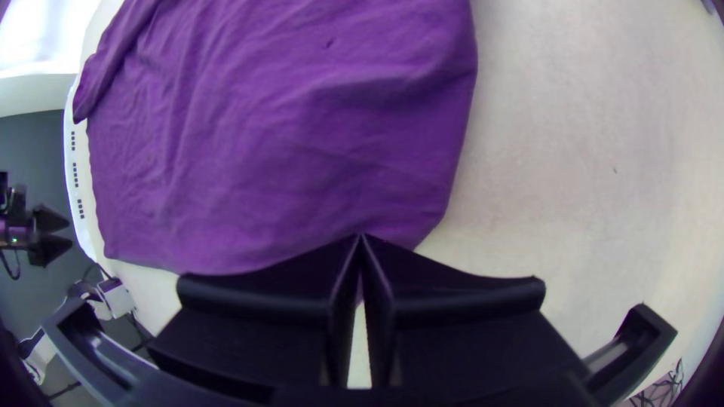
Report the depth value at the surface at (264, 160). (Unit: millimetres) Return JSON.
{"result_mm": 115}
Distance from camera: which is greater, the surface at (289, 166) or the surface at (169, 27)? Return JSON.
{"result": "surface at (169, 27)"}
If I drew a straight line from the surface at (293, 196) to the surface at (289, 166), how long would it be in millimetres? Return JSON.
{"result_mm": 14}
Length of the straight line joining the surface at (169, 27) and the surface at (264, 160) in millimetres? Return JSON.
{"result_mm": 159}
Let me know the depth of the surface at (483, 87). (Unit: millimetres) Return JSON.
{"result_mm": 101}
Find the distance between the surface at (293, 196) and the camera. (Unit: millimetres) Return JSON.
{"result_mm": 115}
